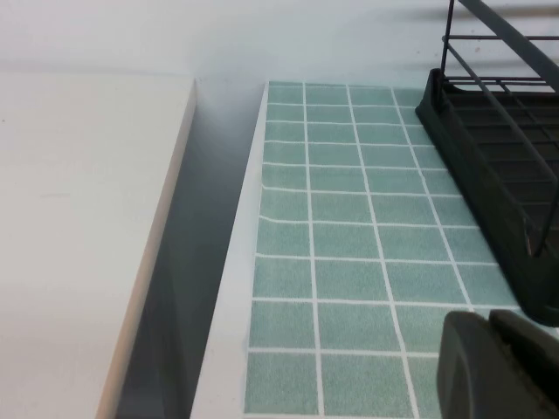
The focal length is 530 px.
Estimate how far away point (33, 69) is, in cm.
66.7
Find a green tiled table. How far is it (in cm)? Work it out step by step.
Position in the image: (350, 236)
Edge pixels: (257, 248), (497, 264)
Span in pixels = √((497 - 257)² + (264 - 248)²) = 241 px
True span ≈ 17.6 cm
Distance from the camera = focal length × true span / span in pixels = 530 × 17.6 / 241 = 38.7 cm
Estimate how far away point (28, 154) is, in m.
0.518
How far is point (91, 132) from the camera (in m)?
0.552
